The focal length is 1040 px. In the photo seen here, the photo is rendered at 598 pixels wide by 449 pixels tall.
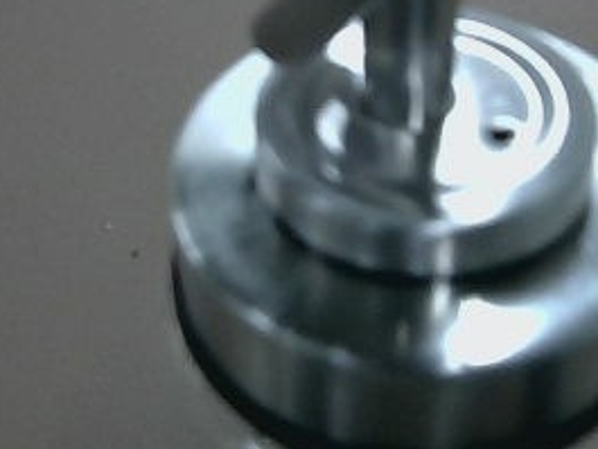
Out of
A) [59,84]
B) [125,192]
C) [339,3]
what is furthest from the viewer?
[59,84]

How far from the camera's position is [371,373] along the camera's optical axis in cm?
10.3

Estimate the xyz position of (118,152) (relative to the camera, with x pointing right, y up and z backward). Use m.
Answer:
(-0.058, 0.023, -0.334)

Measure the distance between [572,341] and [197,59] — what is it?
273mm

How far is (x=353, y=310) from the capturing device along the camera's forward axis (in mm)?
104

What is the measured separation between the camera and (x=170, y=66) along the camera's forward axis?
1.182 feet

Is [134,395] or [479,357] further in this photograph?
[134,395]

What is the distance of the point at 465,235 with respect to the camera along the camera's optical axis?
10.2cm

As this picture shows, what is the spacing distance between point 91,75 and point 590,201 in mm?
272

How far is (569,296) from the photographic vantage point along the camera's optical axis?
0.106 meters

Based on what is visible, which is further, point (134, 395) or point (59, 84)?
point (59, 84)

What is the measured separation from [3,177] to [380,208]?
0.249 m

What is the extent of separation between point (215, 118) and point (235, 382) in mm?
28

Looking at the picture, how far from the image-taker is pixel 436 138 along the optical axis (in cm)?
10.5

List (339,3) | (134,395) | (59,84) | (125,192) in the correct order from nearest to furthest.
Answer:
(339,3) → (134,395) → (125,192) → (59,84)

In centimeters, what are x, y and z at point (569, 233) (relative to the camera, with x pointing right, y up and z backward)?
(2.8, -0.1, -10.9)

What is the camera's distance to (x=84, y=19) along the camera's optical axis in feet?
1.243

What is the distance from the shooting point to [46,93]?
13.90 inches

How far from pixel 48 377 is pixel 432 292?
197 millimetres

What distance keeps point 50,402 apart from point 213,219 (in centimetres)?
18.2

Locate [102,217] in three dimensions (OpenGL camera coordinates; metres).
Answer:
(-0.059, 0.002, -0.316)

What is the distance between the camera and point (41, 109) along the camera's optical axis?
34.8 centimetres

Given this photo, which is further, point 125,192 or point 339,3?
point 125,192
